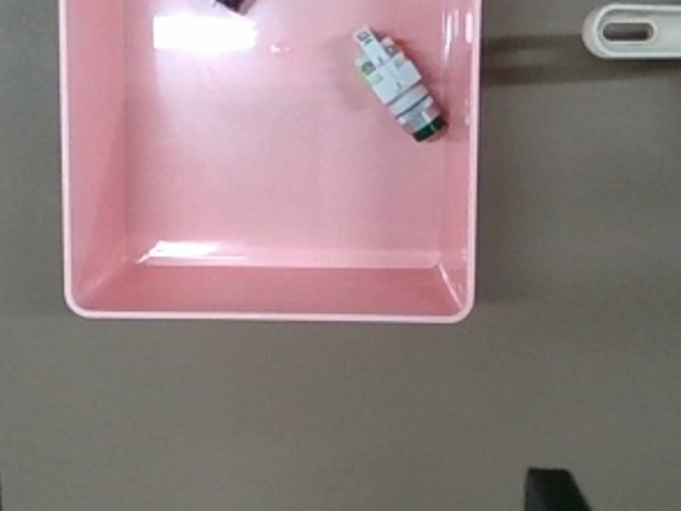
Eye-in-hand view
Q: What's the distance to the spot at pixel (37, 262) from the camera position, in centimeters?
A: 62.5
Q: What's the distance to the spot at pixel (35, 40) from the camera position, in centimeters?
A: 59.6
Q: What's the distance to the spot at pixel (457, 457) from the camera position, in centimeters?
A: 64.7
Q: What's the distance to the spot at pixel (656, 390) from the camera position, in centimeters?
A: 63.7
